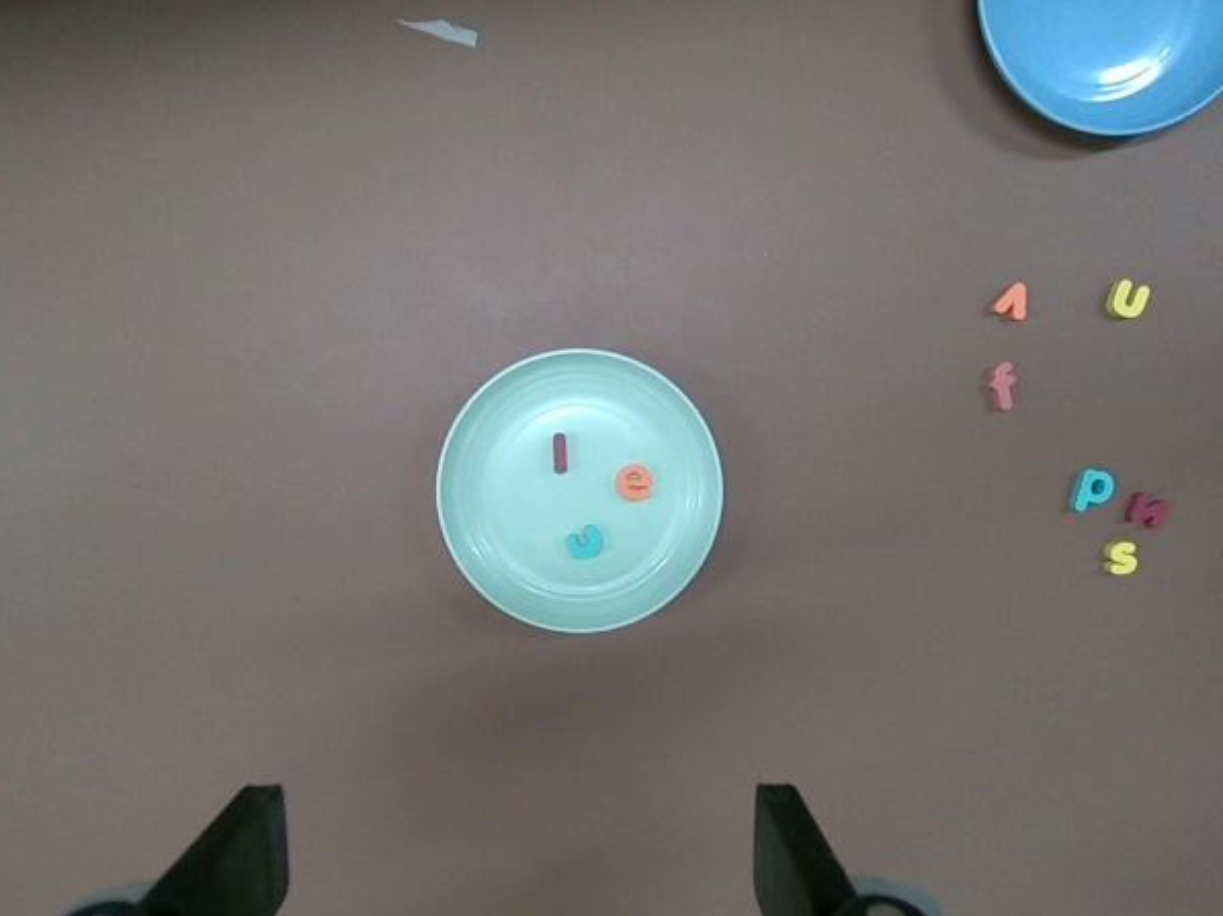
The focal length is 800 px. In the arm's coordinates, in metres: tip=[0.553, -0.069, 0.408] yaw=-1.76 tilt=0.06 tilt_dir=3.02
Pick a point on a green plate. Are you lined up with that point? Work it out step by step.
Green plate: pixel (578, 480)
Going straight down, the gripper lands at: (557, 503)
Gap right in the picture ~ 0.015 m
Gap up in the picture ~ 0.016 m
Picture right, in the arm's axes = (cos(yaw), sin(yaw)) = (cos(-1.76), sin(-1.76)) = (-0.188, -0.982)
Picture up, in the arm's axes = (-sin(yaw), cos(yaw)) = (0.982, -0.188)
Move = gap right * picture right + gap up * picture up = 0.015 * (-0.188, -0.982) + 0.016 * (0.982, -0.188) = (0.013, -0.018) m
New position = tip + move = (0.553, -0.069) + (0.013, -0.018) = (0.566, -0.087) m
Length of the move = sqrt(0.013**2 + (-0.018)**2) = 0.022 m
Lined up (within 0.02 m)? 0.022 >= 0.02, so no
